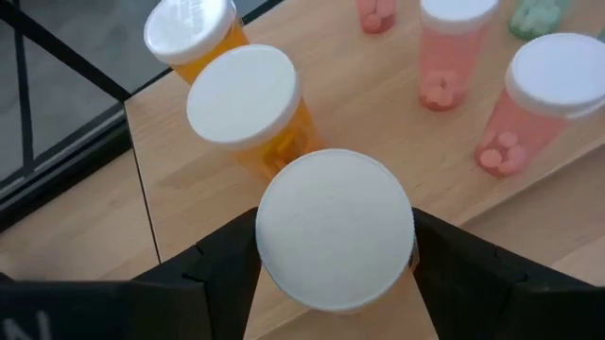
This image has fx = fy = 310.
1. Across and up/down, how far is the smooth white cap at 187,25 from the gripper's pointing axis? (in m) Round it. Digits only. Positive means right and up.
-0.06, +0.07
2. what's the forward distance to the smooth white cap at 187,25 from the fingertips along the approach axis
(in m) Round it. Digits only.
0.06
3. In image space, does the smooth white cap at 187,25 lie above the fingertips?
yes
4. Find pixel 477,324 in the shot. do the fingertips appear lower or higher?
higher
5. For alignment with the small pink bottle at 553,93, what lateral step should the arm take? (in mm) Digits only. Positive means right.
+63
